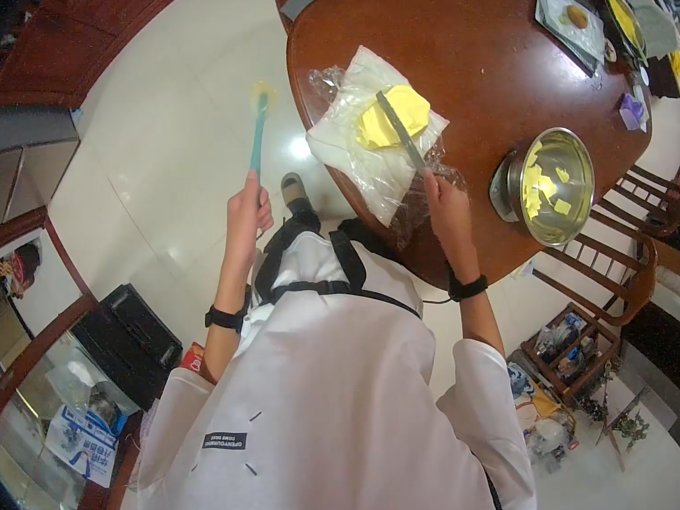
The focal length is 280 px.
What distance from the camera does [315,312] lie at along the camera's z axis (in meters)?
0.32

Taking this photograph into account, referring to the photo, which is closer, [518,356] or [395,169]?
[395,169]

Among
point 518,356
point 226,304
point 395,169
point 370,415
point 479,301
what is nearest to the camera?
point 370,415

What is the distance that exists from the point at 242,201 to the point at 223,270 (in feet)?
0.33

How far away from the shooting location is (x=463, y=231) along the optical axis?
41.9 centimetres

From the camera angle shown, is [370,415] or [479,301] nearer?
[370,415]

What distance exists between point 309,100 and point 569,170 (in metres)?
0.61

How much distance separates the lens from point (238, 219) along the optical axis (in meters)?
0.37

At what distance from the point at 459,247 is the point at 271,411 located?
36.3 centimetres

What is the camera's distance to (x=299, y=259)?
17.89 inches

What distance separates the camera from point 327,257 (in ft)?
1.47

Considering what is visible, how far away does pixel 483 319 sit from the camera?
39.0 centimetres

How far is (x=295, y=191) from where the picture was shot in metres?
1.19

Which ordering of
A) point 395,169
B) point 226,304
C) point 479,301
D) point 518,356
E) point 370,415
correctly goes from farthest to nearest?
point 518,356 > point 395,169 > point 479,301 > point 226,304 > point 370,415

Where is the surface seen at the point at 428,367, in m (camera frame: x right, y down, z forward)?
(0.128, 0.165, 0.366)

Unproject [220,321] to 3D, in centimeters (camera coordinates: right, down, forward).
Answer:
(-17.0, 9.2, 36.0)

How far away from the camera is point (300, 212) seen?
3.963 ft

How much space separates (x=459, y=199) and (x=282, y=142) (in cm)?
96.9

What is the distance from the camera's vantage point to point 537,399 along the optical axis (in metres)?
1.27

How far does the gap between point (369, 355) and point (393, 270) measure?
0.854ft

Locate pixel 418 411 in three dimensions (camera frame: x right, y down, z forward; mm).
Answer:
(67, 139, 211)

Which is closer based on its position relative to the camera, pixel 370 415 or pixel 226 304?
pixel 370 415

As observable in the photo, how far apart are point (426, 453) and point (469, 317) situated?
0.29 metres
